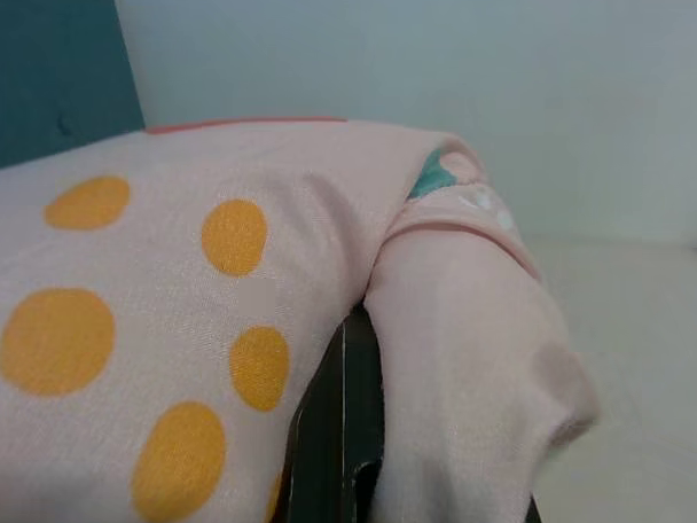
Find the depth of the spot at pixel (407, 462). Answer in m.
About 0.062 m.
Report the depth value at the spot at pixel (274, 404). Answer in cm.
It's roughly 7.0 cm from the lens.
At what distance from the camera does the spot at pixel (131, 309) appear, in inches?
I'd estimate 2.5 in.
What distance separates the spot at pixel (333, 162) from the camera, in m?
0.101 m or so.
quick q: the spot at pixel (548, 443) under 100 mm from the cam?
yes
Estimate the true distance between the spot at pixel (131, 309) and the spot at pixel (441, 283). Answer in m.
Approximately 0.052 m.
